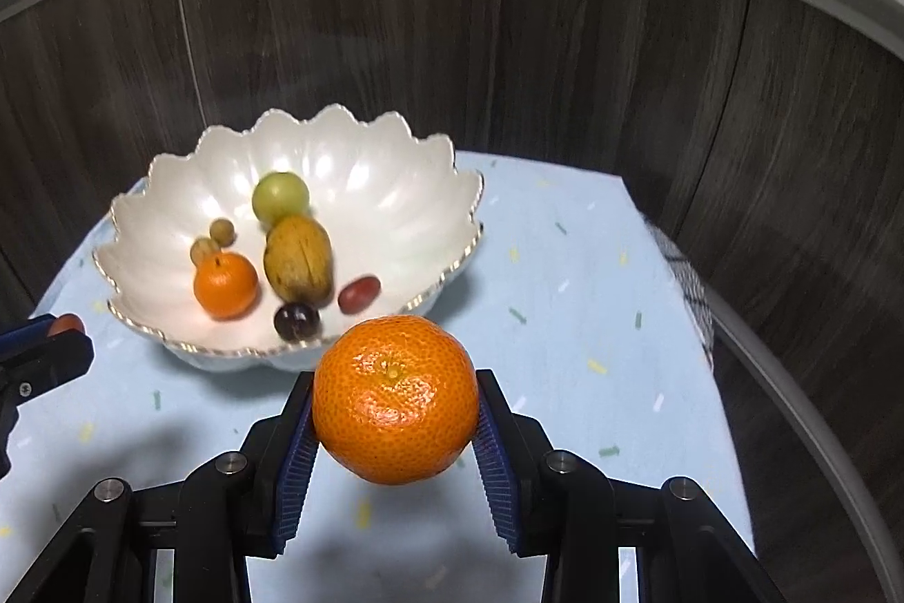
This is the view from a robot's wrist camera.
Prompt: Would you mind estimating how wide the orange @ (397, 397) is in cm?
Response: 4.0 centimetres

Prompt: Out of the orange @ (397, 397) and the white scalloped bowl, which one is the farther away?
Response: the white scalloped bowl

